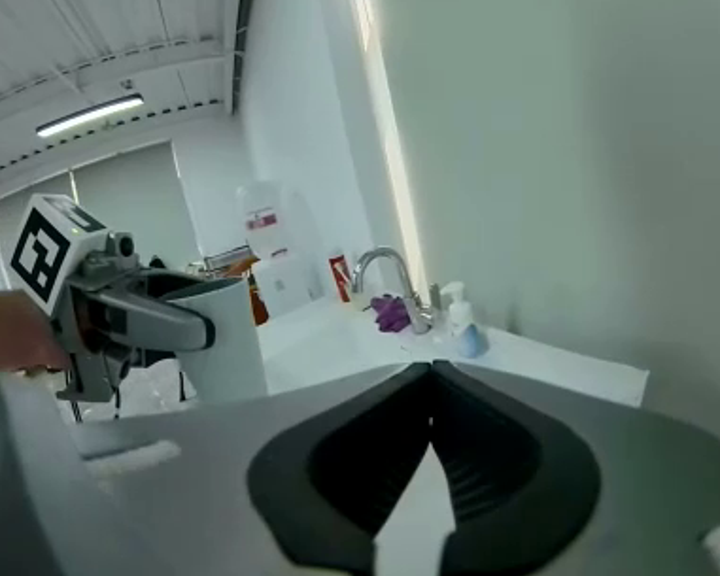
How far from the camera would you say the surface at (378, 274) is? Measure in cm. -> The surface at (378, 274) sits about 101.4 cm away.
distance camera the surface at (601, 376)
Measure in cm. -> Maybe 38.4 cm.
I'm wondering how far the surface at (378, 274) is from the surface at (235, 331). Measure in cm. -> Looks like 80.4 cm.
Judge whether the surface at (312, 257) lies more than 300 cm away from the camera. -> nope
